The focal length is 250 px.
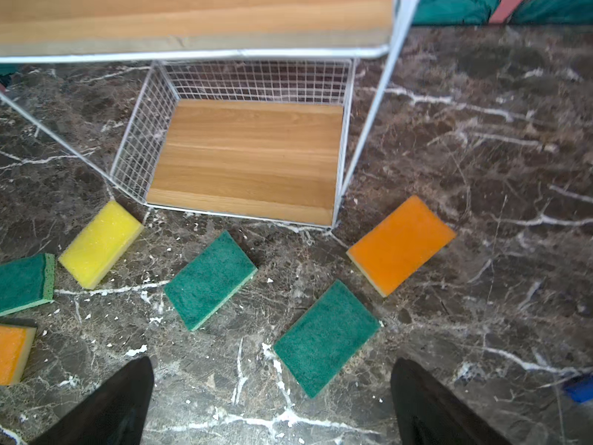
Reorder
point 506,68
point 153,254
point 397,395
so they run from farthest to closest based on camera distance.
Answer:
point 506,68 > point 153,254 > point 397,395

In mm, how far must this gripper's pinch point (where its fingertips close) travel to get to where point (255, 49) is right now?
149

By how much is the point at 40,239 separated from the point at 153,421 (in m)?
0.335

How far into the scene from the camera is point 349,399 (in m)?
0.300

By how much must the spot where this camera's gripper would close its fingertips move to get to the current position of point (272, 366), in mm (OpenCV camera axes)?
(-20, 118, 219)

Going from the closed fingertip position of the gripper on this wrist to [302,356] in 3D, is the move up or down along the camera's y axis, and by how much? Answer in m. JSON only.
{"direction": "down", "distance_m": 0.097}

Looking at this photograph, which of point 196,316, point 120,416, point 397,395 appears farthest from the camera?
point 196,316

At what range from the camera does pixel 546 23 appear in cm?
47.4

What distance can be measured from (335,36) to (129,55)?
4.91 inches

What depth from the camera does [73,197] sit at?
1.296 ft

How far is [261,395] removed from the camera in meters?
0.300

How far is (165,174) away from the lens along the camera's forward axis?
0.387 meters

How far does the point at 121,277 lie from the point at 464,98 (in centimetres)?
58.9

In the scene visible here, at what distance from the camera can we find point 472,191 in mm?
376

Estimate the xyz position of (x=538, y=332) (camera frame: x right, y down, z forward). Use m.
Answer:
(0.277, 0.119, 0.318)

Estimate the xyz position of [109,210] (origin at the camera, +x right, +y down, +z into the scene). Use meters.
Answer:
(-0.294, -0.018, 0.362)

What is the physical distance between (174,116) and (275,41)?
36.7 centimetres

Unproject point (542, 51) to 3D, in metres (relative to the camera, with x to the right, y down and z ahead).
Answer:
(0.382, -0.252, 0.448)

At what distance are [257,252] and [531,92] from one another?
471 millimetres

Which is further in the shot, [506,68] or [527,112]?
[506,68]

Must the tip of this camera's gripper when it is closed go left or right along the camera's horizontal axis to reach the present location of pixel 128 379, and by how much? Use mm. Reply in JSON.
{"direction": "left", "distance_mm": 42}

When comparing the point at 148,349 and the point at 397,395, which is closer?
the point at 397,395

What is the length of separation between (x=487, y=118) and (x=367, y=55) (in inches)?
14.88

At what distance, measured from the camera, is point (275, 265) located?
0.351 meters

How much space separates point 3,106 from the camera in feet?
1.538

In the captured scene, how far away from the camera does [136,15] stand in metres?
0.144

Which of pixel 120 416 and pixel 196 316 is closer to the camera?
pixel 120 416
